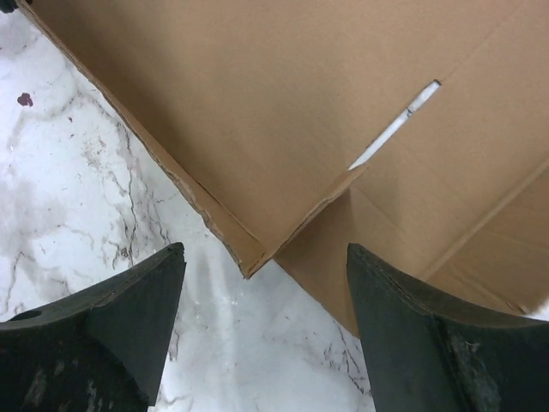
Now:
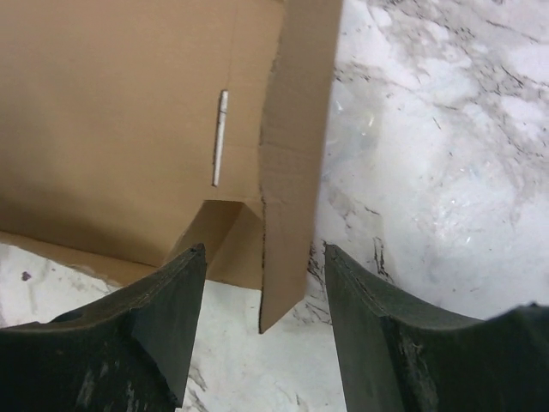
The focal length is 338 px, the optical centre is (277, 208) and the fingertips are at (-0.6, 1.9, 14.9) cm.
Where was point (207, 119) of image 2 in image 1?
[391, 99]
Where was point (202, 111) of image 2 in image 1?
[394, 86]
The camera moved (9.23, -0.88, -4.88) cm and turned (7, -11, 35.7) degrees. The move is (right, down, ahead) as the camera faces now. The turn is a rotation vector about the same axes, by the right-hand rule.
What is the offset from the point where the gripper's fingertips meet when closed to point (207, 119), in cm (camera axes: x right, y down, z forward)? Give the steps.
In image 1: (391, 99)
Lens distortion: small
Without the rotation = (391, 99) rotated by (-7, 11, -35.7) degrees = (380, 69)
Disparity in x = 380 - 207 = 173 px
Pixels from centre = 380 - 277 = 103 px
Depth = (focal length * move right - pixels from centre * move ahead) / disparity = (338 * 9.23 - 103 * (-4.88)) / 173 = (3119.74 - (-502.64)) / 173 = 3622.38 / 173 = 20.9 cm
Right of the camera = (x - centre x) * depth / focal length = (207 - 277) * 20.9 / 338 = -4.3 cm
Down from the camera = (y - centre y) * depth / focal length = (119 - 208) * 20.9 / 338 = -5.5 cm
From the fingertips = (right, down, depth) - fingertips = (-4.3, -5.5, 20.9) - (-0.6, 1.9, 14.9) = (-3.7, -7.4, 6.0) cm
Is that point where the fingertips would close? no
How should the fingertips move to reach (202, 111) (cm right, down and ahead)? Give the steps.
In image 1: (394, 86)
Lens distortion: small
Without the rotation = (394, 86) rotated by (-7, 11, -35.7) degrees = (375, 58)
Disparity in x = 375 - 202 = 173 px
Pixels from centre = 375 - 277 = 98 px
Depth = (focal length * move right - pixels from centre * move ahead) / disparity = (338 * 9.23 - 98 * (-4.88)) / 173 = (3119.74 - (-478.24)) / 173 = 3597.98 / 173 = 20.8 cm
Right of the camera = (x - centre x) * depth / focal length = (202 - 277) * 20.8 / 338 = -4.6 cm
Down from the camera = (y - centre y) * depth / focal length = (111 - 208) * 20.8 / 338 = -6.0 cm
From the fingertips = (right, down, depth) - fingertips = (-4.6, -6.0, 20.8) - (-0.6, 1.9, 14.9) = (-4.0, -7.9, 5.9) cm
Is that point where the fingertips would close? no
